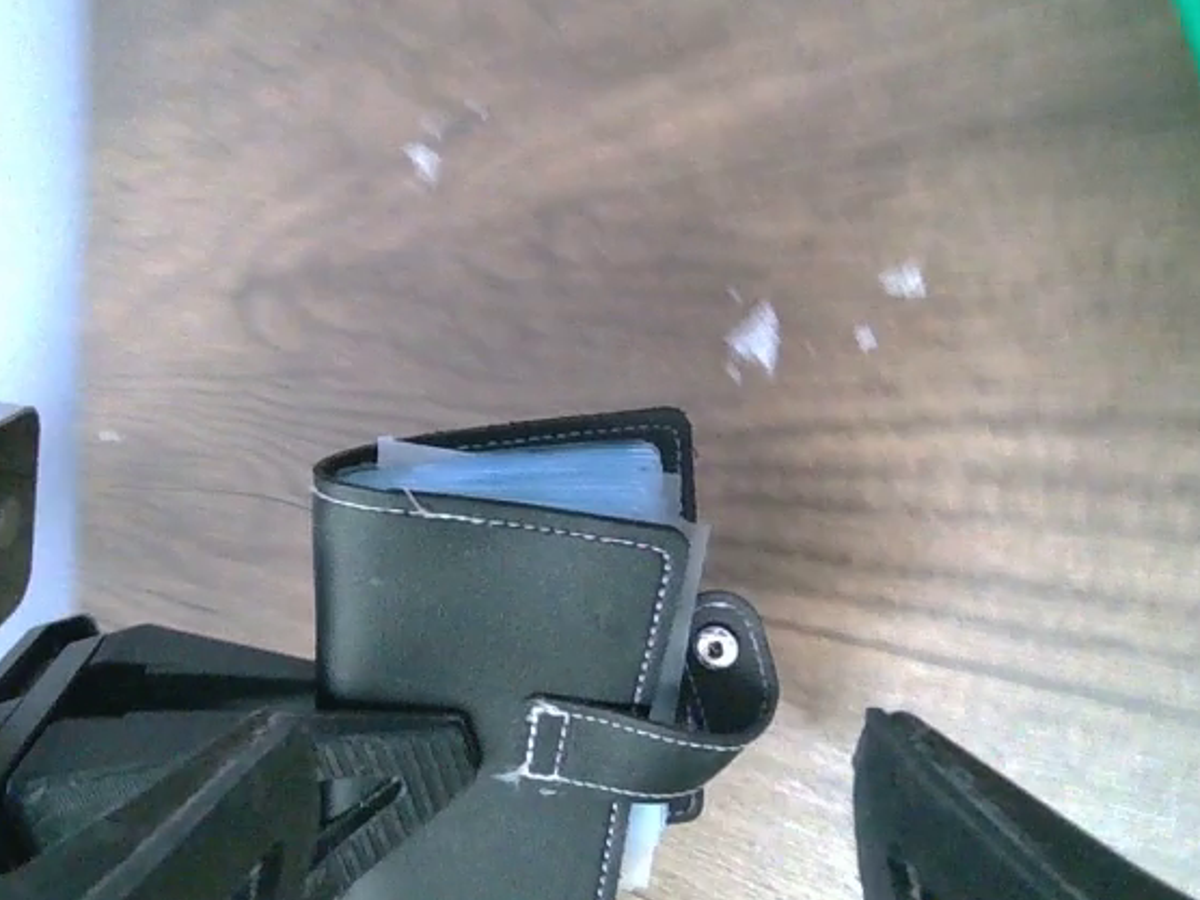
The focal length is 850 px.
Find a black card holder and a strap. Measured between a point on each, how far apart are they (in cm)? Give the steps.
Black card holder: pixel (525, 618), depth ≈ 16.1 cm
Strap: pixel (583, 747), depth ≈ 16.8 cm
Offset in the image plane ≈ 2.9 cm
Depth offset = 16.8 − 16.1 = 0.7 cm
Distance = √(offset in the image plane² + depth offset²) = √(2.9² + 0.7²) = 3.0 cm
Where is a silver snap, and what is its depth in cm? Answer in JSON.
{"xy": [717, 646], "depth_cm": 18.0}
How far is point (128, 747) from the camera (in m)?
0.151
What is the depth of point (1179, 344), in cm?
17.3
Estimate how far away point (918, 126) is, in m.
0.206
